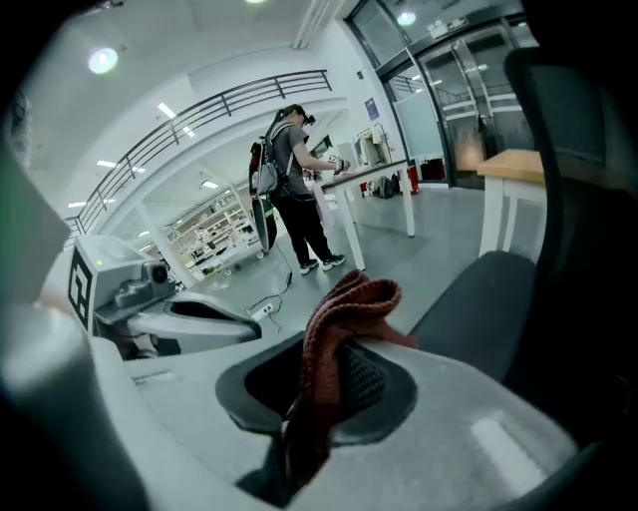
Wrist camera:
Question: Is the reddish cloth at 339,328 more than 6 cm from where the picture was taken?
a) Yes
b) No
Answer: a

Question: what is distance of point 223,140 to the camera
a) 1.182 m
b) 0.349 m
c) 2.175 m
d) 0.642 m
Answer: c

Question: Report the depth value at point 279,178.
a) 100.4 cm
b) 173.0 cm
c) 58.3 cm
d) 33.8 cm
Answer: a

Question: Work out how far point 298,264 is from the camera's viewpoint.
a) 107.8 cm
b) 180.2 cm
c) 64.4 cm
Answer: b

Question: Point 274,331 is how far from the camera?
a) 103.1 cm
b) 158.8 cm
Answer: a

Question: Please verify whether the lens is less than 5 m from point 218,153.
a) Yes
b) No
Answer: a

